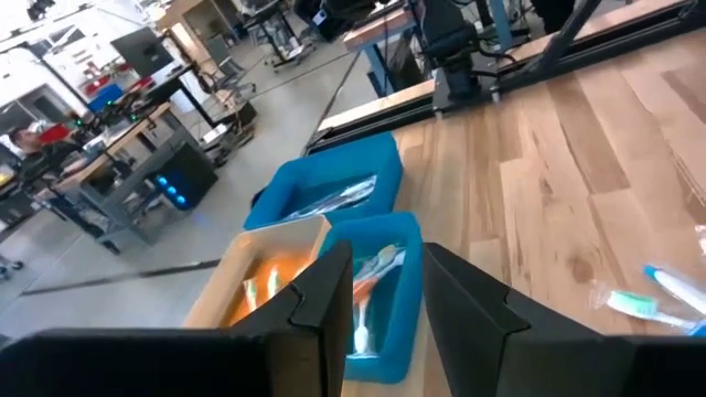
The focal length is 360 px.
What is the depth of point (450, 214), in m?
0.487
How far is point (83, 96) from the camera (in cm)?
417.7
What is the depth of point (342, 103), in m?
3.558
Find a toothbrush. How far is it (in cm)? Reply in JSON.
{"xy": [677, 287], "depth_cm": 28.6}
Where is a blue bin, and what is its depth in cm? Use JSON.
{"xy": [314, 175], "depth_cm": 71.0}
